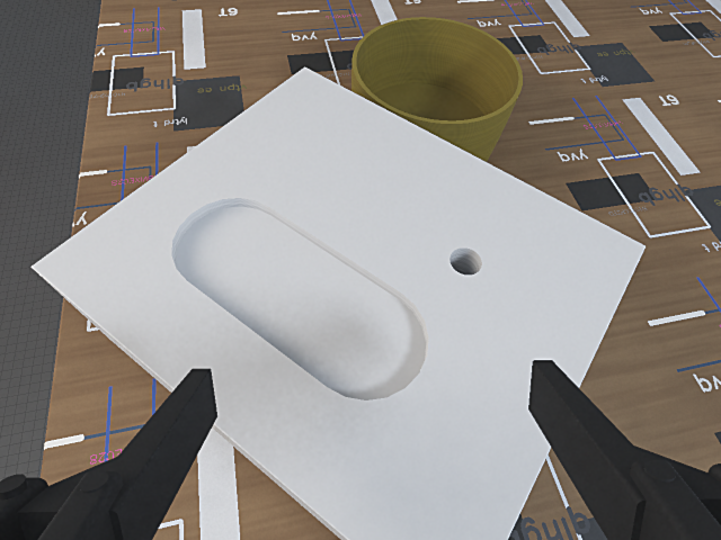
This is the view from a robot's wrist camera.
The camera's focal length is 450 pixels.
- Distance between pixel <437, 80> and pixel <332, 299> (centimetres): 25.3 cm
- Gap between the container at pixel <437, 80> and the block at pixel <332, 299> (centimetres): 2.4 cm
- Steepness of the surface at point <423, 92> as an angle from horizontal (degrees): 0°
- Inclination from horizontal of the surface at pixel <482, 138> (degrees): 88°
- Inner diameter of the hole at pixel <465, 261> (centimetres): 1.4 cm
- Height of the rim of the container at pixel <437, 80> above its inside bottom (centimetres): 5.1 cm
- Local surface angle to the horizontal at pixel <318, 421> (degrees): 0°
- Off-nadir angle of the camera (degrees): 31°
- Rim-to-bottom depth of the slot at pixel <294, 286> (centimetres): 0.6 cm
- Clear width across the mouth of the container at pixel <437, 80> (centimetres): 10.7 cm
